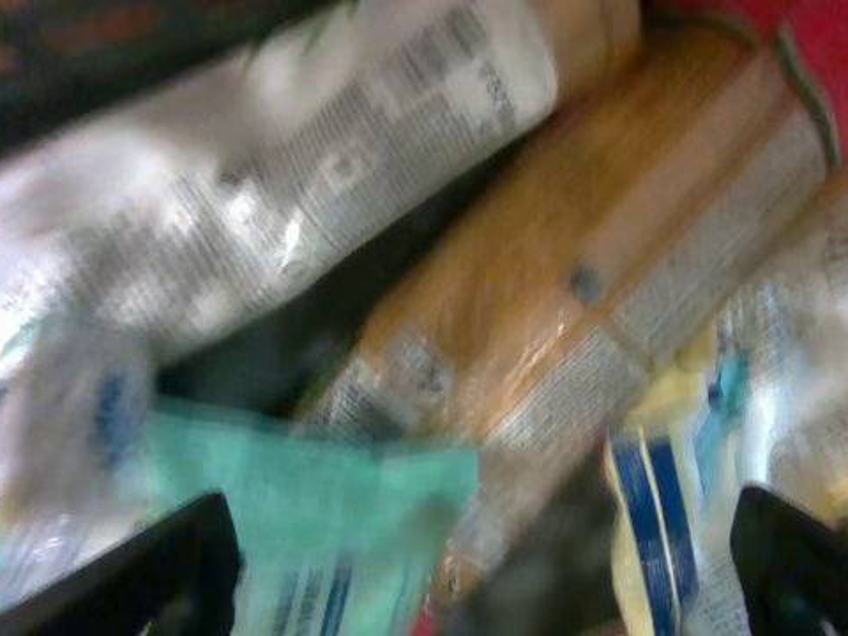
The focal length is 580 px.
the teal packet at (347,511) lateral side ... left
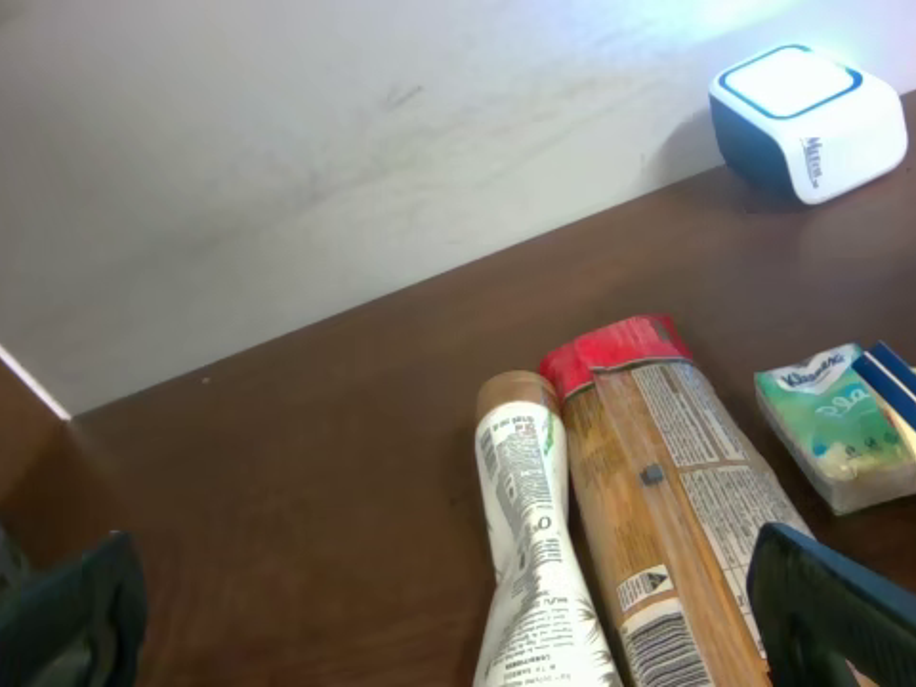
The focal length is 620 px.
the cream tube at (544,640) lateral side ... right
